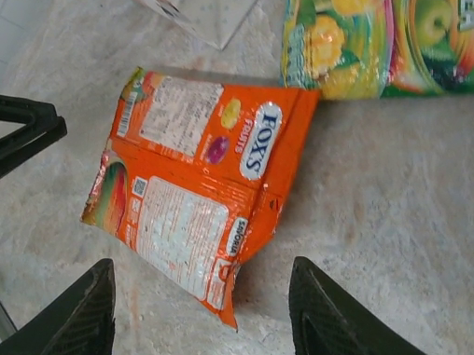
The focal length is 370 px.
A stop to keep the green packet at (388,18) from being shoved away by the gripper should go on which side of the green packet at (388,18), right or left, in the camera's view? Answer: right
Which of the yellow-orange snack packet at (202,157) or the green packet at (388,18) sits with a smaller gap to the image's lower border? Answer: the yellow-orange snack packet
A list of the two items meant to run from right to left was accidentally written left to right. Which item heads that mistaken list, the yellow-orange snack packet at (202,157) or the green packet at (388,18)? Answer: the yellow-orange snack packet
